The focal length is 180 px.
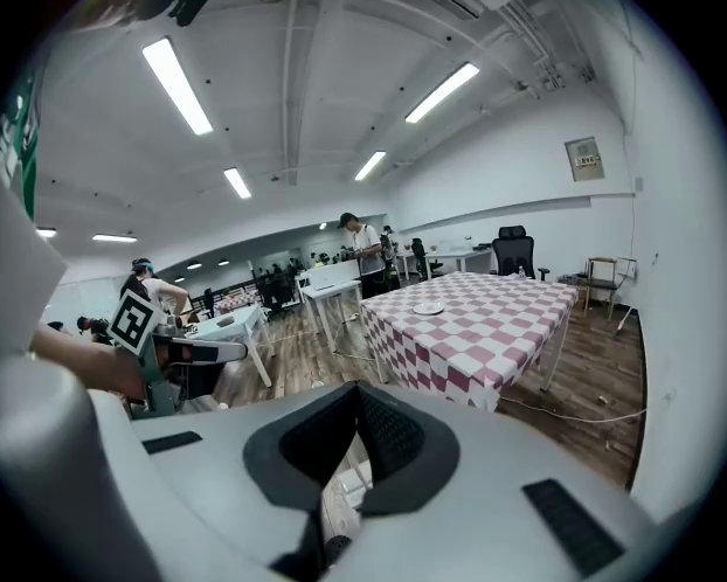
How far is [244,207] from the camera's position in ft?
12.572

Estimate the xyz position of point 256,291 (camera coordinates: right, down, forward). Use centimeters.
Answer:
(-243.2, 0.0, 365.1)

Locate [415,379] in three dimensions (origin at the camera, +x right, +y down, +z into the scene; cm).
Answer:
(23.4, 39.1, 72.1)

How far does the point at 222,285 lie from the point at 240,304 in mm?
2355

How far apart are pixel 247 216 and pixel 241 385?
4137 mm

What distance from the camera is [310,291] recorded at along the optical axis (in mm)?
2162

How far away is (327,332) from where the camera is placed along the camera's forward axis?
1995mm

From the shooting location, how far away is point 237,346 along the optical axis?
21.9 cm

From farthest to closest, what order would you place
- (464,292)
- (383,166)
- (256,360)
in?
(383,166) → (256,360) → (464,292)

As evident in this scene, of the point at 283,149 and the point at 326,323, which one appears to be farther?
the point at 283,149

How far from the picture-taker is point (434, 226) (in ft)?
13.394

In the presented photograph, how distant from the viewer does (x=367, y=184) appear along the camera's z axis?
505.2 cm

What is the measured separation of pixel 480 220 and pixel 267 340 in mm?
4160

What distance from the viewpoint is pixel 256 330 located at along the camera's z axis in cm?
332.8

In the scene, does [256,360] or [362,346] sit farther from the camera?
[362,346]

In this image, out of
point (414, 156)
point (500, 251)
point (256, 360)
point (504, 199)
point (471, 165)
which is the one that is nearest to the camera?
point (256, 360)

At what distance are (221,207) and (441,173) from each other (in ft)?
17.429

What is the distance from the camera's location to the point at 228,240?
151.12 inches

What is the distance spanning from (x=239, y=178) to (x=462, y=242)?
401.4 cm

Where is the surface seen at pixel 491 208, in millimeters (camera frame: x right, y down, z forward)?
(2288, -1487, 2632)

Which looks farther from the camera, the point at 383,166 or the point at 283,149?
the point at 383,166

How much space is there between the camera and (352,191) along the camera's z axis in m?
4.901

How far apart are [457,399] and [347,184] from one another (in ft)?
18.546
